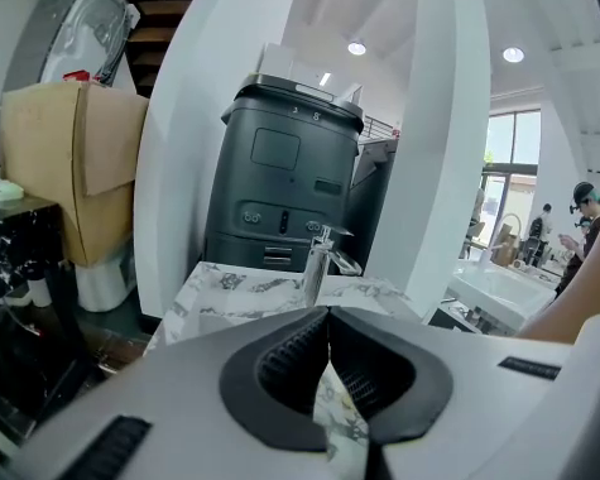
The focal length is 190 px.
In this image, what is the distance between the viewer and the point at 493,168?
347.4cm

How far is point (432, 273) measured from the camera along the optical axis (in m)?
0.51

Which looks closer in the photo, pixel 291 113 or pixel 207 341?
pixel 207 341

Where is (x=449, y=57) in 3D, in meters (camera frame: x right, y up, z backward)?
(0.440, 0.549, -0.313)

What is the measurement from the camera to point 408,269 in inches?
20.23

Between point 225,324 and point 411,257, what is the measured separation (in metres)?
0.50

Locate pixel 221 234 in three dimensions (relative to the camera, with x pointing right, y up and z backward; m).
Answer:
(-0.285, 0.017, -0.686)

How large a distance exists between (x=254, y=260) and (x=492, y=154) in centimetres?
658.8

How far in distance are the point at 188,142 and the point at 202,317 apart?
0.65 meters

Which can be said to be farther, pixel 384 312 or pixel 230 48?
pixel 230 48

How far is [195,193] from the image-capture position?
2.741ft

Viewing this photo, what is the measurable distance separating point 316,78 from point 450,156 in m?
4.94

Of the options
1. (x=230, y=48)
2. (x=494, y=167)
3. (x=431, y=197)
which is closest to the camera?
(x=431, y=197)

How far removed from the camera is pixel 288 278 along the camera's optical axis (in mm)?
401

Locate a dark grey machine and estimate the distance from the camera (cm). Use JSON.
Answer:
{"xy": [283, 191], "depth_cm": 66.1}

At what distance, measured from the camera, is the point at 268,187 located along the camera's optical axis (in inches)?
25.46

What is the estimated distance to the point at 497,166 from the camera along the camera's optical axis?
336.3 centimetres

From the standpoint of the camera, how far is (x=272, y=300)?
0.39 meters
